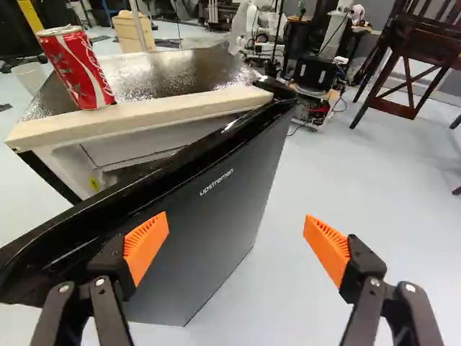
Depth-wise, which is further back, the red soda can seen at x=77, y=69 or the black-topped mini fridge seen at x=176, y=72?
the black-topped mini fridge
Not the pixel distance, the real one: how far is the dark outer door seen at x=223, y=194 from the black-topped mini fridge seen at x=176, y=72?
~319 mm
Could you tell me whether the red soda can seen at x=77, y=69 would fit into a gap 24 mm wide? Reply YES or NO.
NO
Report the depth value at the dark outer door seen at x=223, y=194.
~329 mm
